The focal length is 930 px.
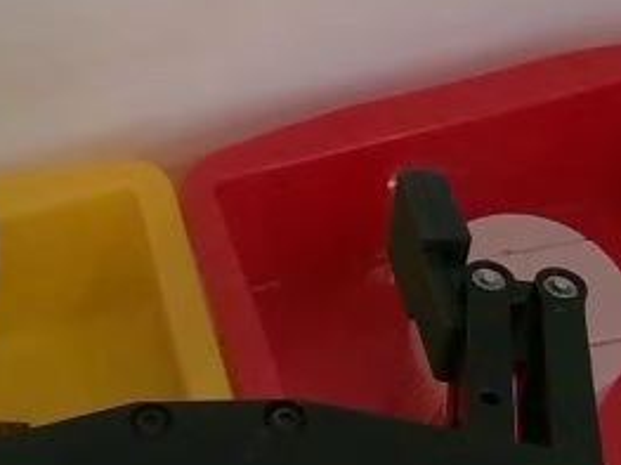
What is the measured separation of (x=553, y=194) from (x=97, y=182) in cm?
16.3

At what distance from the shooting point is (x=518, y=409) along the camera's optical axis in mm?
147

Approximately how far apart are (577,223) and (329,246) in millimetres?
91

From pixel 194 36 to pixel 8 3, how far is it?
0.173ft

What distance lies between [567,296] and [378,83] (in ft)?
0.482

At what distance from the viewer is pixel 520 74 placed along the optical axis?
0.304m

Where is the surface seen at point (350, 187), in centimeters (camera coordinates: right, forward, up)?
(1.2, 29.7, 1.4)

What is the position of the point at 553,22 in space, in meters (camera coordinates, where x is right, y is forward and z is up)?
(0.077, 0.306, 0.068)

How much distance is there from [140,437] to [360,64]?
0.602ft

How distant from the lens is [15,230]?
264mm

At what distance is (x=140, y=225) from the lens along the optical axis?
10.77 inches

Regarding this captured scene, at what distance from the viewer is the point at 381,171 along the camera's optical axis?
295 millimetres

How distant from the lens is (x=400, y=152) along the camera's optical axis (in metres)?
0.291

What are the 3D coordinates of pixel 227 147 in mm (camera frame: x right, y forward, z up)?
(-25, 284, 26)

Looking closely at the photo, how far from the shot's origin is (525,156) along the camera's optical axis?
0.317 metres

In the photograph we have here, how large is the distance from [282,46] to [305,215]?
0.062 metres

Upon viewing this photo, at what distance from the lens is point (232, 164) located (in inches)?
11.03

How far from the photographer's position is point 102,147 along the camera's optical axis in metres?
0.264
